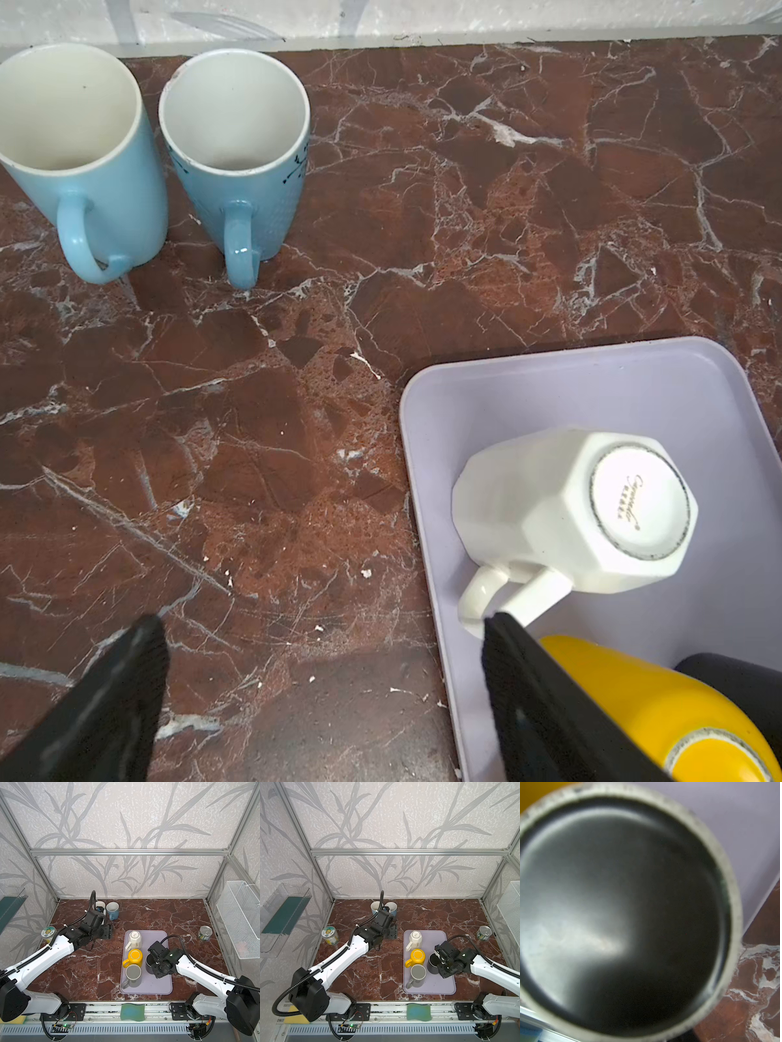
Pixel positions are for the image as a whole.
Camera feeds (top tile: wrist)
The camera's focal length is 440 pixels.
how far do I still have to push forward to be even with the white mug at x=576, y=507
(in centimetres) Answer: 8.5 centimetres
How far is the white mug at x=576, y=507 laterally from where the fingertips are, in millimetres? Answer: Right 110 millimetres
